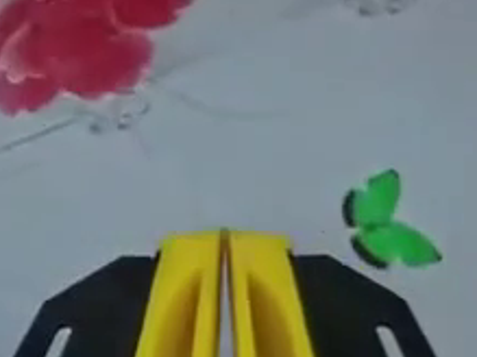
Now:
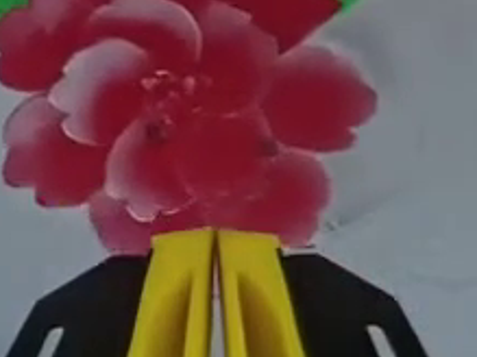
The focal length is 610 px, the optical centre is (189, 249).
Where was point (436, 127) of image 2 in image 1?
[245, 2]
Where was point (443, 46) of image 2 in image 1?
out of view
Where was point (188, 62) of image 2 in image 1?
out of view
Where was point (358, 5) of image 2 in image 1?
out of view
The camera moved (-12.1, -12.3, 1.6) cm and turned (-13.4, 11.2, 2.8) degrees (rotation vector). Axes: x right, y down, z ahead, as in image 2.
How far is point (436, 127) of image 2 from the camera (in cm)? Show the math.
In image 1: (245, 2)
Lens distortion: too large to triangulate
Estimated depth ≈ 21.2 cm
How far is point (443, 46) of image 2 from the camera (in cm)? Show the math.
In image 1: out of view, so can't triangulate
Estimated depth ≈ 21.1 cm
